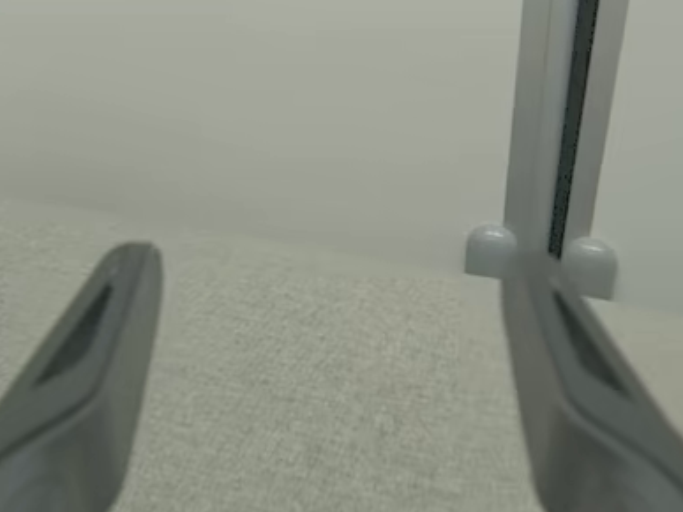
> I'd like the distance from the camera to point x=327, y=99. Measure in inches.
The depth is 25.2 inches.
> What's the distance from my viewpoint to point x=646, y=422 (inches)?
3.2 inches or so.
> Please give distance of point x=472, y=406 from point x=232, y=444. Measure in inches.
Looks like 3.0 inches.
